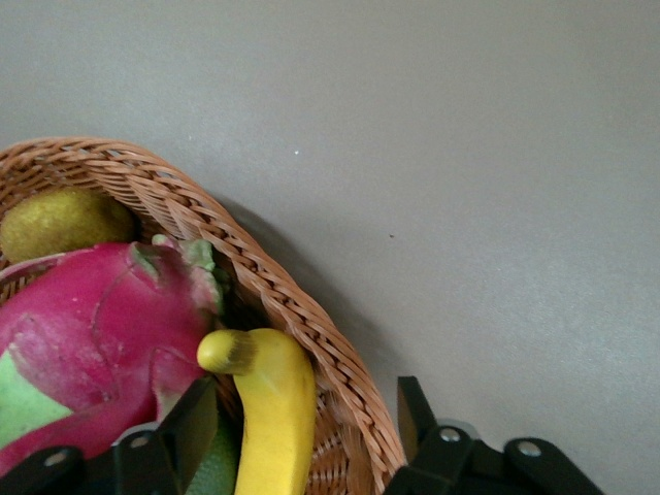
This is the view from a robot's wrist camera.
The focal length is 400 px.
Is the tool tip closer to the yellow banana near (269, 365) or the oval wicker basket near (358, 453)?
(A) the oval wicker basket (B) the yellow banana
(B) the yellow banana
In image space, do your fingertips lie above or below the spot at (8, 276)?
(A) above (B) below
(B) below
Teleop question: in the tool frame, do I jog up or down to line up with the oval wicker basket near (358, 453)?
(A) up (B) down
(B) down
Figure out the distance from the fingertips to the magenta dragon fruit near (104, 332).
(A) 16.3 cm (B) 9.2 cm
(B) 9.2 cm
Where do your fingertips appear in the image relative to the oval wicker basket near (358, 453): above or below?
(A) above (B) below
(A) above
